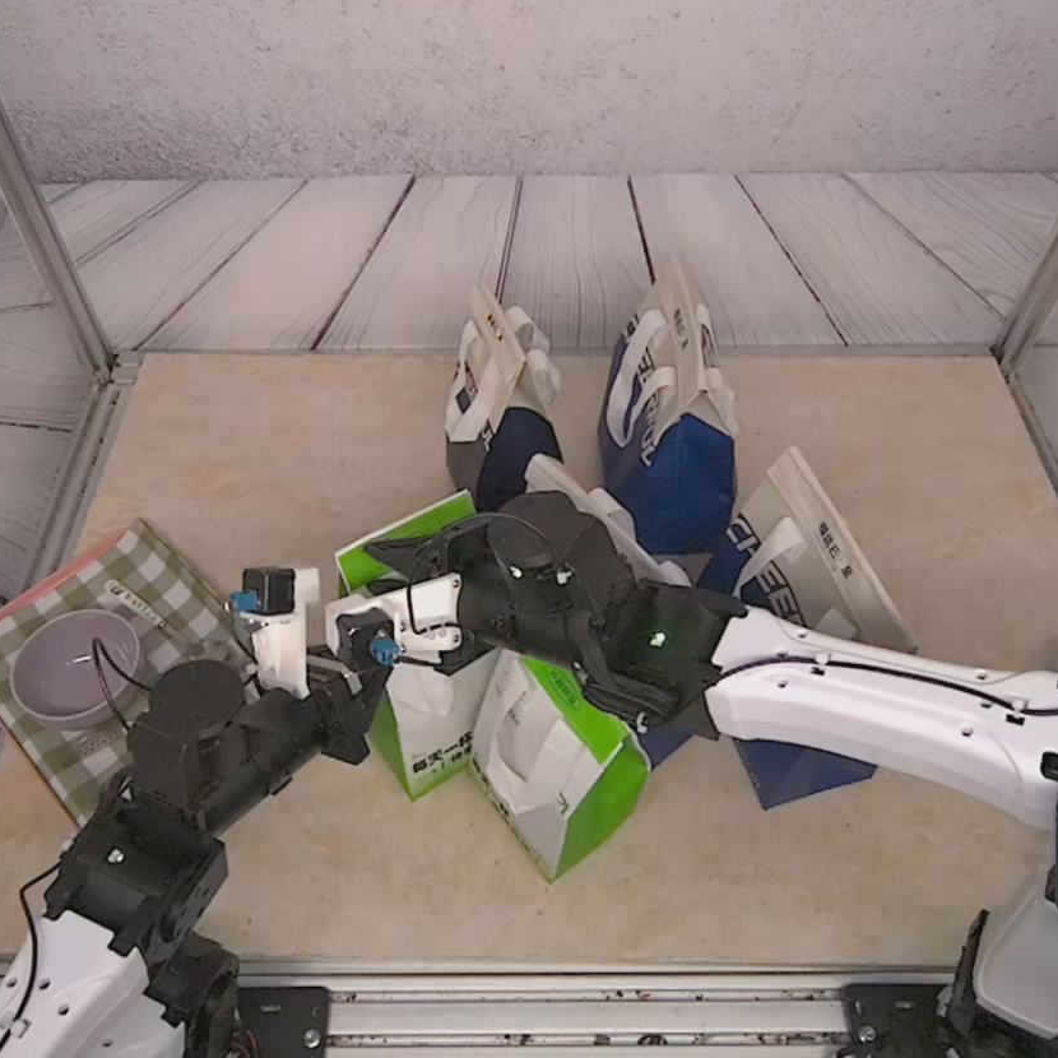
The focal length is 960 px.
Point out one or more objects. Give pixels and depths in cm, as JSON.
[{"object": "green checkered cloth mat", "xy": [129, 575], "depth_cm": 102.3}, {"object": "red board under cloth", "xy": [130, 529], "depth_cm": 105.3}, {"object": "blue bag standing rear", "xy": [669, 460], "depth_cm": 94.7}]
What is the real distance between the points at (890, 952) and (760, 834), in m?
0.131
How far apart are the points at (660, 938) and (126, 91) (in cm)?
95.5
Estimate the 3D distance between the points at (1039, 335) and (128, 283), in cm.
114.1
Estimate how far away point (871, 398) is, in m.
1.203
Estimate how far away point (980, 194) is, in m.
1.098
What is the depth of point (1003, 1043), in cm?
63.9
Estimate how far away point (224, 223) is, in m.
1.129
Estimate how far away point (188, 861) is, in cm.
58.3
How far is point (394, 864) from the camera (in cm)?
83.6
